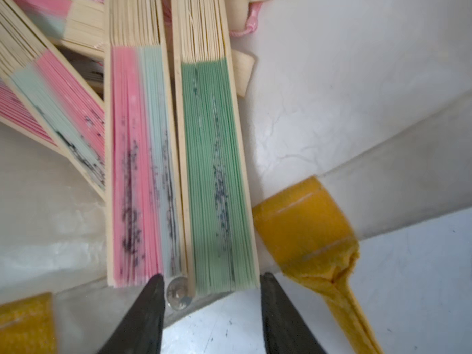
1. Which way should the pink fan located at (139, 164) slide to get closer to the centre of the photo, right or left? Answer in JSON.
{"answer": "right"}
2. Which side of the pink fan located at (139, 164) is the midpoint between the pink fan located at (139, 164) and the green fan located at (218, 178), left or right? Answer in JSON.
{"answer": "right"}
